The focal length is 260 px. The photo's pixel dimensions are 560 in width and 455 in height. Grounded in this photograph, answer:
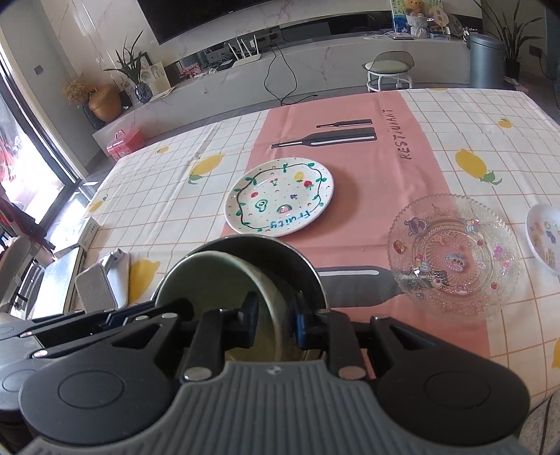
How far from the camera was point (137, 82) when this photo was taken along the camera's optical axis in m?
1.634

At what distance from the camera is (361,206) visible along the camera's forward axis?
0.971 feet

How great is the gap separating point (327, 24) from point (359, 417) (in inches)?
78.11

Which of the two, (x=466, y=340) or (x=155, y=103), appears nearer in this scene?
(x=466, y=340)

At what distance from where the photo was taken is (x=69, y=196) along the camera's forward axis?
6.480 ft

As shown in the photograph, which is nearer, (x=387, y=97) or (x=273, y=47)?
(x=387, y=97)

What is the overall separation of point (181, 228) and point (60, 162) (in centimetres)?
259.4

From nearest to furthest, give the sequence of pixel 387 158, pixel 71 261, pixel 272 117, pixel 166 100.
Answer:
pixel 387 158, pixel 71 261, pixel 272 117, pixel 166 100

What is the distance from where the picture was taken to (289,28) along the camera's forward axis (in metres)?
1.388

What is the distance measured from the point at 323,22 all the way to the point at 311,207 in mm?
1758

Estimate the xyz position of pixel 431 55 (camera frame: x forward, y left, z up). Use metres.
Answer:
(1.119, -0.963, 1.119)

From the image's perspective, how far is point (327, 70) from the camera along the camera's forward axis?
138.1 cm

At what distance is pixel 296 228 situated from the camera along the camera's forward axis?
0.287 meters

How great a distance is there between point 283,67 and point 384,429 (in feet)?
5.760

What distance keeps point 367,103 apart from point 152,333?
1.737 feet

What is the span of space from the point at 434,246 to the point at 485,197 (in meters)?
0.116

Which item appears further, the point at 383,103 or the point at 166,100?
the point at 166,100

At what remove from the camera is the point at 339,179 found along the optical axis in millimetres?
335

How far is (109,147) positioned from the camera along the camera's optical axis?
1.766 meters

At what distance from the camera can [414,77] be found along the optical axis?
127.0 cm

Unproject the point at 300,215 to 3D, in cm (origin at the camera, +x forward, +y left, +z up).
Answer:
(30.6, -2.9, 2.4)

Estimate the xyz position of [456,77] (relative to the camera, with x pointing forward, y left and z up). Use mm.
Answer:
(1159, -1174, 1031)

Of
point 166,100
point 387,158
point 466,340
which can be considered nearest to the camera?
point 466,340
